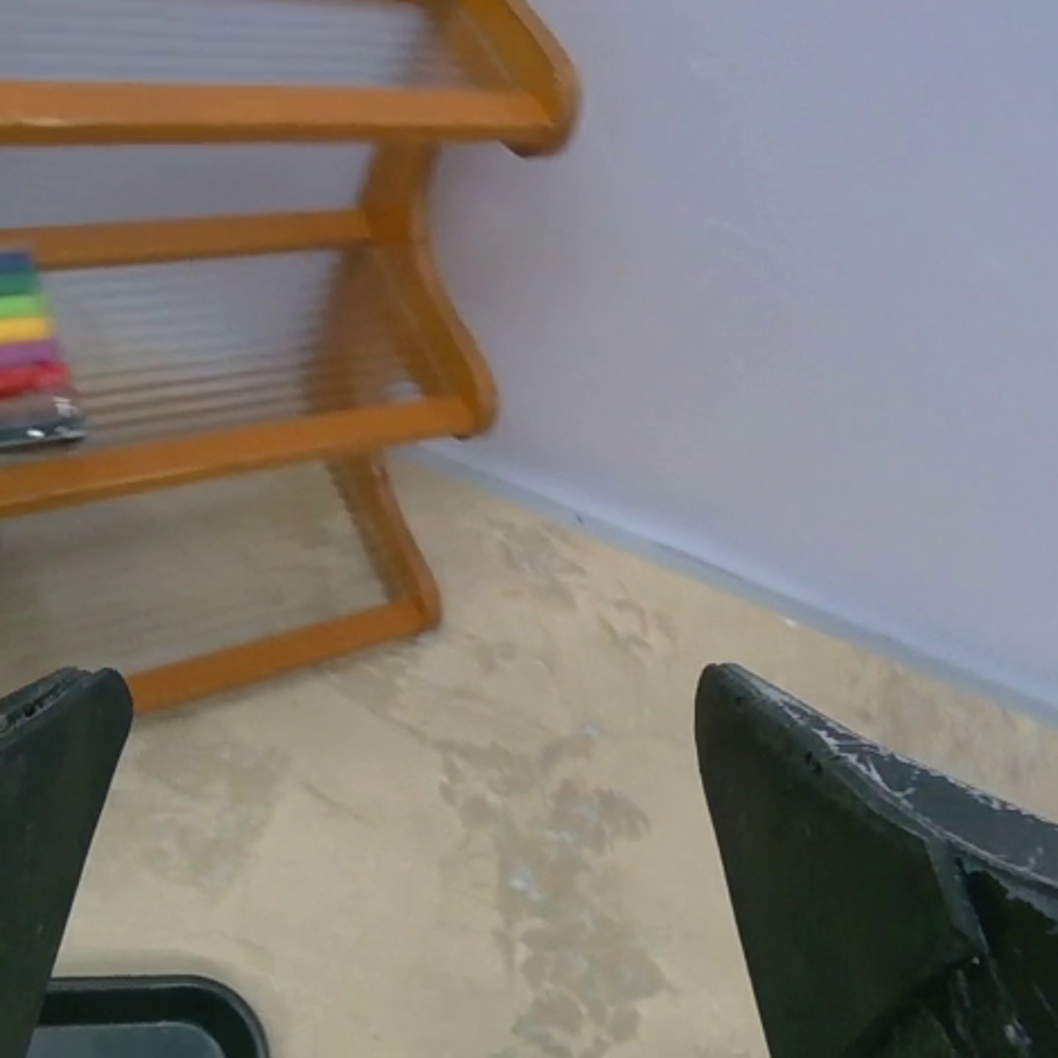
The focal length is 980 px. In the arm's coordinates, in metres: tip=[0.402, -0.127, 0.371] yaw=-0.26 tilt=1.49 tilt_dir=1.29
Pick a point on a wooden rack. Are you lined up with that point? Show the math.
Wooden rack: pixel (3, 483)
Where the gripper would land if lowered straight down: (150, 1049)
Offset right in the image ≈ -0.100 m
Offset up in the image ≈ 0.160 m
Image right, in the arm's axes = (cos(yaw), sin(yaw)) = (cos(-0.26), sin(-0.26)) = (0.966, -0.257)
Image up, in the arm's axes = (-sin(yaw), cos(yaw)) = (0.257, 0.966)
Move = offset right × image right + offset up × image up = -0.100 × (0.966, -0.257) + 0.160 × (0.257, 0.966) = (-0.055, 0.180) m
Goal = tip + move = (0.402, -0.127) + (-0.055, 0.180) = (0.347, 0.053) m
Length of the move = √((-0.055)² + 0.180²) = 0.188 m
Lined up (within 0.02 m)? 0.188 ≥ 0.02, so no
